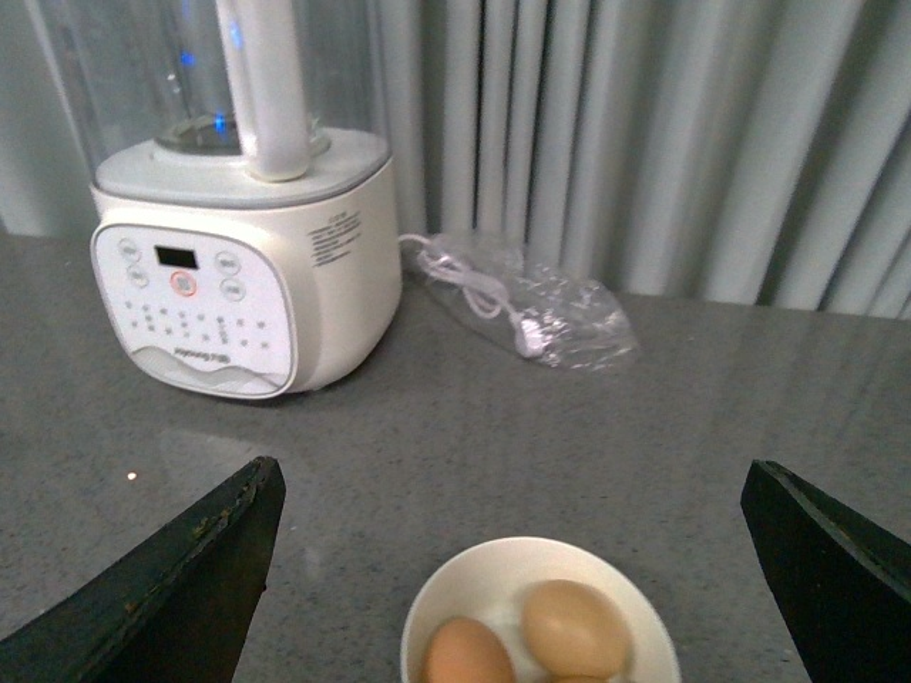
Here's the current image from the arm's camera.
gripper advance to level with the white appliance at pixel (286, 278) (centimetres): 26
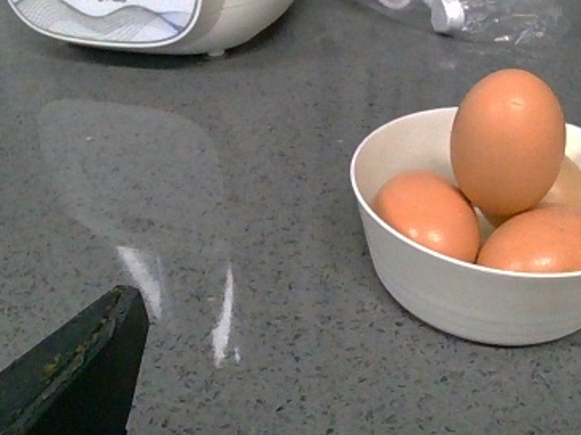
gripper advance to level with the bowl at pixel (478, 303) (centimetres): 8
